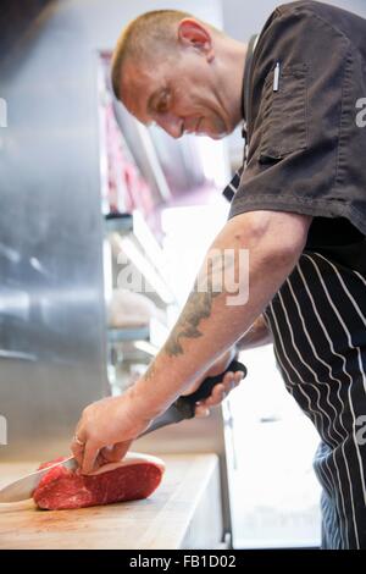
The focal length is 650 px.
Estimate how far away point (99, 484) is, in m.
1.136
